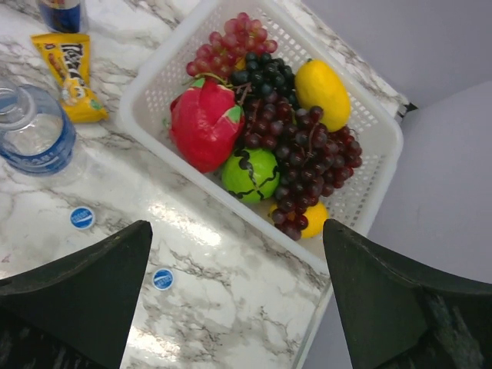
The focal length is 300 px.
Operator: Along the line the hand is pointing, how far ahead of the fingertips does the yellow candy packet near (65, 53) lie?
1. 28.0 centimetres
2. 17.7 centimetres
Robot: 1.
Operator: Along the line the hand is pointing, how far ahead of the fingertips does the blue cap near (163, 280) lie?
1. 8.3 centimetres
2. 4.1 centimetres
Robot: 1.
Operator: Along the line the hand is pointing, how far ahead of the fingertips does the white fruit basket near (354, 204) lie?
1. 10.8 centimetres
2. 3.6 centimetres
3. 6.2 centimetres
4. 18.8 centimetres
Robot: 4.
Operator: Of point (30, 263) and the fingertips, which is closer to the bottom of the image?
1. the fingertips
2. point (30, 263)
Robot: 2.
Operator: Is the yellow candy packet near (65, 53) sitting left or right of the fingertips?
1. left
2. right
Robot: 1.
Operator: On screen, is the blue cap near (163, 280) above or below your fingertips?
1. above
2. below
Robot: 2.
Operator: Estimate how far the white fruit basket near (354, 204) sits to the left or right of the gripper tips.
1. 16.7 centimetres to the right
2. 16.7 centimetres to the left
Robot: 1.
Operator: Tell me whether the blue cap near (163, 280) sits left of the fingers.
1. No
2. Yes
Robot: 2.
